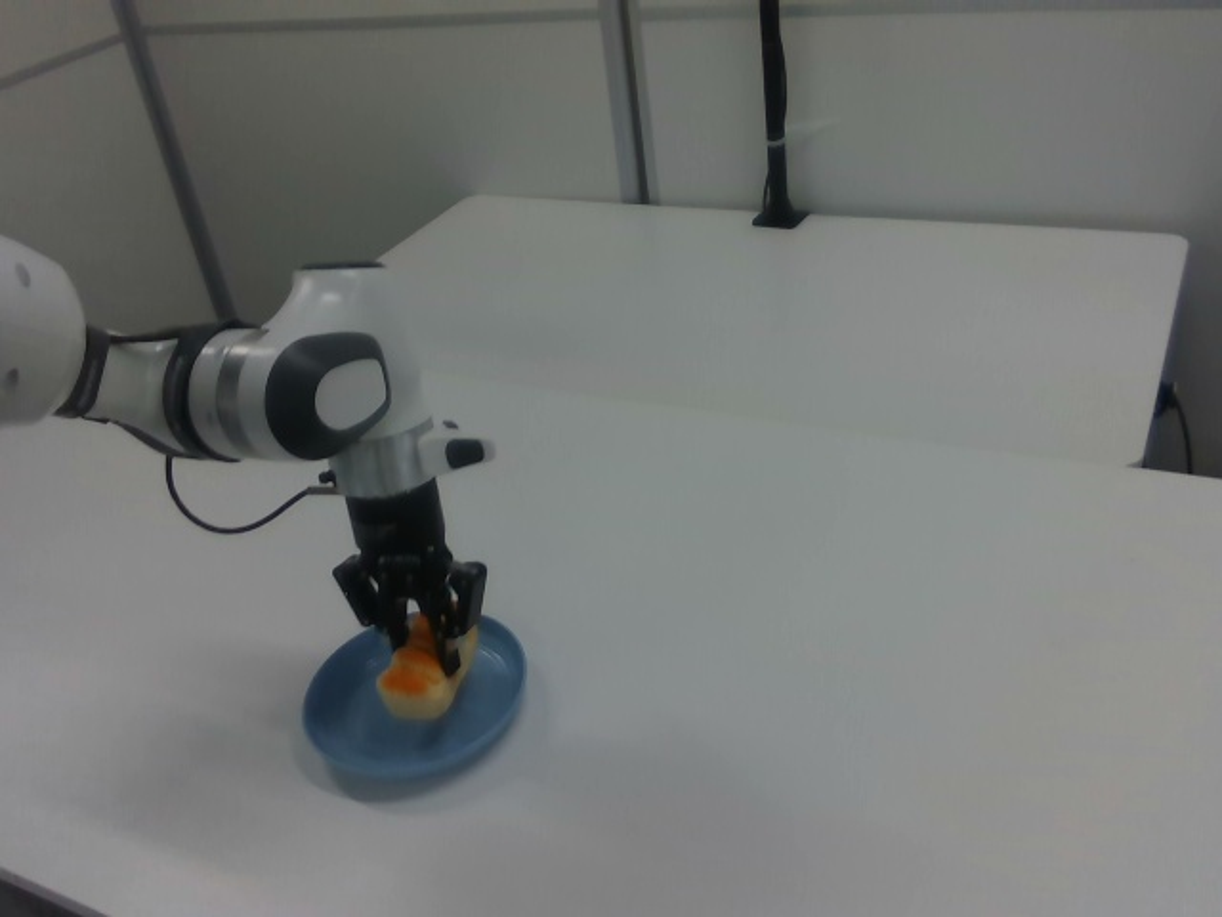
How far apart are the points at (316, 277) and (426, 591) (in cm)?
27.1
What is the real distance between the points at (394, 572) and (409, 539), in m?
0.053
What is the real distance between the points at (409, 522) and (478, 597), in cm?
8.8
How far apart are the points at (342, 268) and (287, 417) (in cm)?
13.0
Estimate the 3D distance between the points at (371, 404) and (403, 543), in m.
0.136
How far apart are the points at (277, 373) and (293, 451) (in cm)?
5.7
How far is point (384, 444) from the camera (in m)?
0.892
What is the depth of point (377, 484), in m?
0.900
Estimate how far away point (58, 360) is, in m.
0.629
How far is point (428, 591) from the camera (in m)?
0.959
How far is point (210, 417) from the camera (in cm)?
81.4
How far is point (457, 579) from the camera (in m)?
0.950
